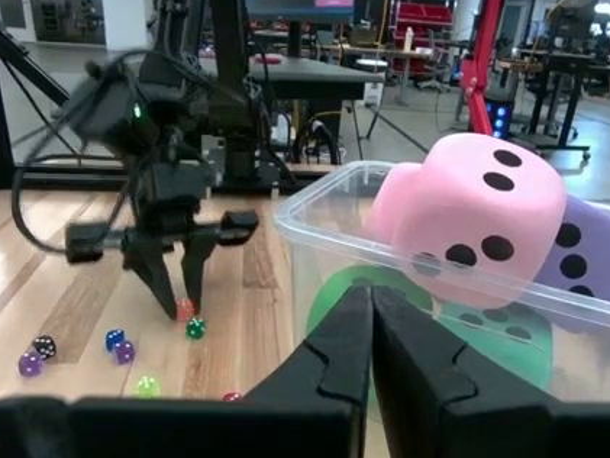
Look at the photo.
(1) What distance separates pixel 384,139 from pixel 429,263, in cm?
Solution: approximately 386.4 cm
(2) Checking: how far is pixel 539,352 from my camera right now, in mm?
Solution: approximately 267 mm
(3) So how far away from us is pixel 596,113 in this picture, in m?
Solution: approximately 5.409 m
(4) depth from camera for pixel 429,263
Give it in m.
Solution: approximately 0.267 m
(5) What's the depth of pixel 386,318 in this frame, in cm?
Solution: approximately 8.7 cm
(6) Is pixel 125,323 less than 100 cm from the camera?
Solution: yes
